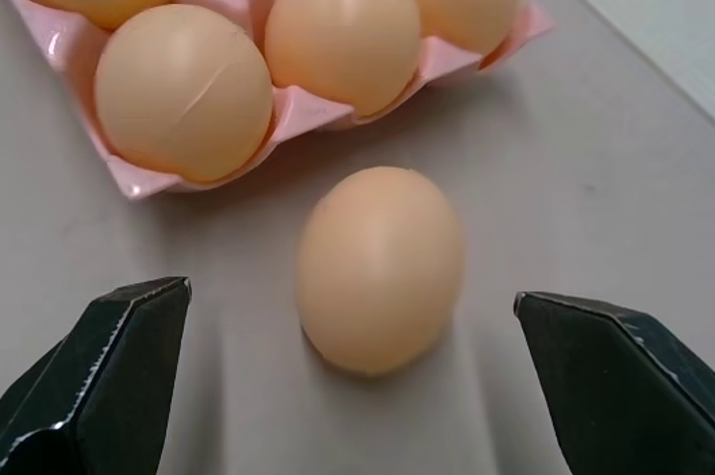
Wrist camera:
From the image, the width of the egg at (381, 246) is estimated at 35 millimeters.
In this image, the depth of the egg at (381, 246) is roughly 106 millimeters.
